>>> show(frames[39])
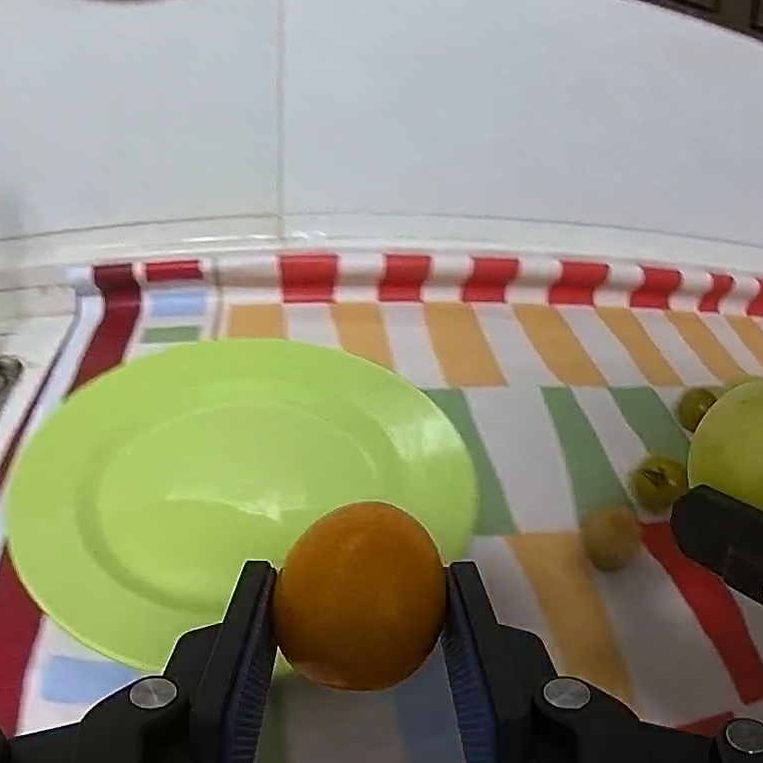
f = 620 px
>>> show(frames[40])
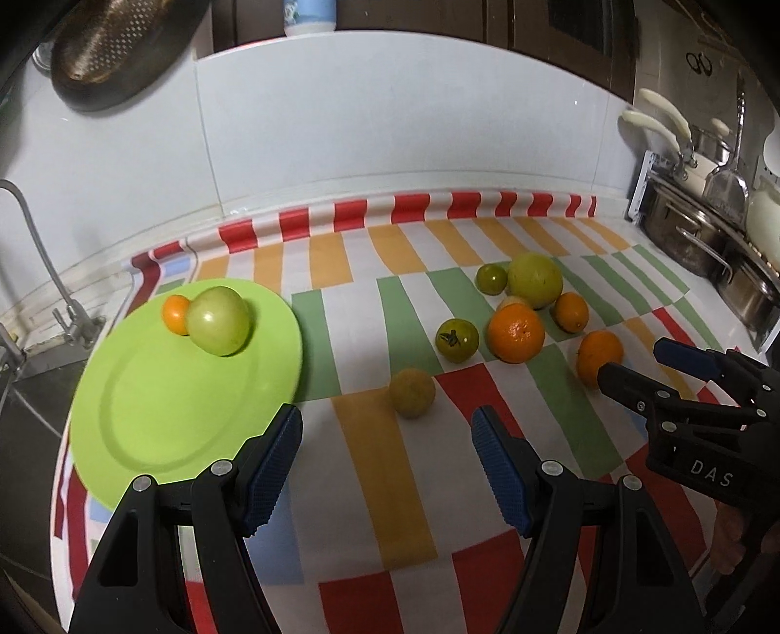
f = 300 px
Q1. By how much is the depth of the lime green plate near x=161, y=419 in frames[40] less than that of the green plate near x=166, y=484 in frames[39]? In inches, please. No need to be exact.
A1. 5 in

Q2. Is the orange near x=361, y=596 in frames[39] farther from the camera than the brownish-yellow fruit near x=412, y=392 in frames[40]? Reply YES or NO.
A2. NO

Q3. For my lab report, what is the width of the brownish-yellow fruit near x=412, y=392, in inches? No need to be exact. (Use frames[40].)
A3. Approx. 1 in

